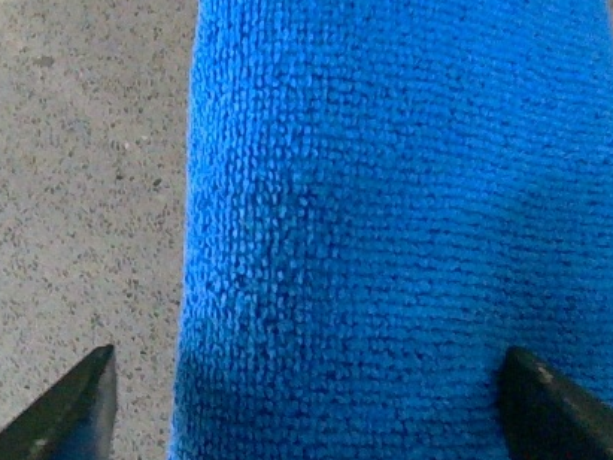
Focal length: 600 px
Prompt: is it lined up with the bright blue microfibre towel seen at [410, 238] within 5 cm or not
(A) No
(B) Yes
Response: (B) Yes

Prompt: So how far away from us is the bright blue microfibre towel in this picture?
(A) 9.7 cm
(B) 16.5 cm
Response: (A) 9.7 cm

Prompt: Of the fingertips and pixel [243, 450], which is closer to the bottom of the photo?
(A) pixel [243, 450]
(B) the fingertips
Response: (A) pixel [243, 450]

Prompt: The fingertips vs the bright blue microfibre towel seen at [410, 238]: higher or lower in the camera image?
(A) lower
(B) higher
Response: (A) lower

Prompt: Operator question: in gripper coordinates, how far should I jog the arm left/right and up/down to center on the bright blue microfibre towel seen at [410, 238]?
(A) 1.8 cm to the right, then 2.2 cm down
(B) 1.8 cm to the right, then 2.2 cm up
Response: (B) 1.8 cm to the right, then 2.2 cm up

